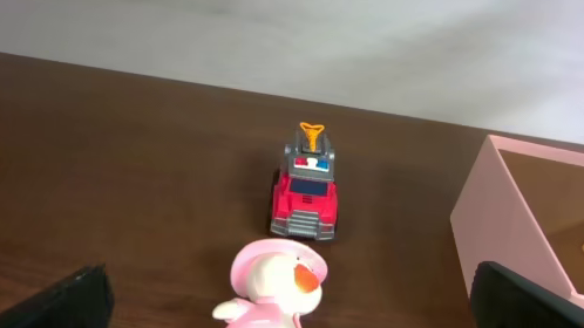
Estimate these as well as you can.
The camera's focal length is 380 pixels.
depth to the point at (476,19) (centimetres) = 53
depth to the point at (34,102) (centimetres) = 49
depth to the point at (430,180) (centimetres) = 46
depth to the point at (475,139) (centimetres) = 57
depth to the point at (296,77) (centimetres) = 60
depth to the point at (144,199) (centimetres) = 36
